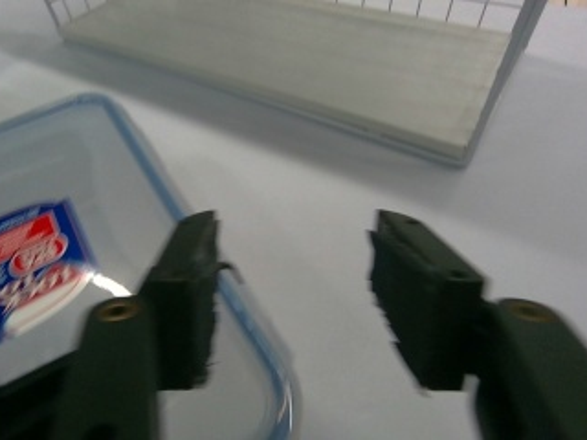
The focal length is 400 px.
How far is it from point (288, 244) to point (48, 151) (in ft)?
0.411

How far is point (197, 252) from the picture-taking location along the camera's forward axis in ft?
0.262

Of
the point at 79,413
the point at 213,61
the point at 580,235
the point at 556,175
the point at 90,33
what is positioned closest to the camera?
the point at 79,413

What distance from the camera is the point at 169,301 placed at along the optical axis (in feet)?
0.227

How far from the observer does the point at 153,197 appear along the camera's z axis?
14.8 cm

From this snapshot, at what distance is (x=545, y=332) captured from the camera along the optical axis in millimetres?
64

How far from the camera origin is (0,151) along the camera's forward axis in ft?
0.549

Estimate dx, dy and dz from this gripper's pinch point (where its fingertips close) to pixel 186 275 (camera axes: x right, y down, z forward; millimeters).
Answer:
(-19, 4, -42)

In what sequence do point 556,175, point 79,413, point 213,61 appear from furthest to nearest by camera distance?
1. point 213,61
2. point 556,175
3. point 79,413

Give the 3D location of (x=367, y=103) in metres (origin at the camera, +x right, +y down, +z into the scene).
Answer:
(0.049, -0.079, 0.273)

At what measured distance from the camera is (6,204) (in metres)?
0.145

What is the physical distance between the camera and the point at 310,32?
0.340 meters

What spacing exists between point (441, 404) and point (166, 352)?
0.136 m

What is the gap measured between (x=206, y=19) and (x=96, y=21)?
0.116 metres

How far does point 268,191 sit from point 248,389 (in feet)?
0.385

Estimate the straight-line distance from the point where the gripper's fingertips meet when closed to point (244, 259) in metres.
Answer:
0.106

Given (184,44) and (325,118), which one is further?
(184,44)

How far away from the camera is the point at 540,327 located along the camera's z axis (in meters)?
0.066

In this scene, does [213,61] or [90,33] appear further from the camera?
[90,33]

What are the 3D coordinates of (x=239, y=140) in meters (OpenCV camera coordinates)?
(-0.038, -0.056, 0.277)

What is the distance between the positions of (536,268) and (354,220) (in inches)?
3.59

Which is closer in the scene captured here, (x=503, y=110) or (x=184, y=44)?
(x=503, y=110)

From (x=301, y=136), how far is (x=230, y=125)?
0.054m

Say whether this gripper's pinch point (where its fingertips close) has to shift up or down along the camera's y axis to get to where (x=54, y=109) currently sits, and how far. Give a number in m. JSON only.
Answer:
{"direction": "up", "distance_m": 0.061}

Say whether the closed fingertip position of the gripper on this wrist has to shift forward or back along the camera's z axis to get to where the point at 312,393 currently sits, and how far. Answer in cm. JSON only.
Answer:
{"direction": "forward", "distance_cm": 5.8}

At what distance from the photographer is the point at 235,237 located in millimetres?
224

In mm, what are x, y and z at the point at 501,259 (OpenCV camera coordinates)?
(105, 20, 210)
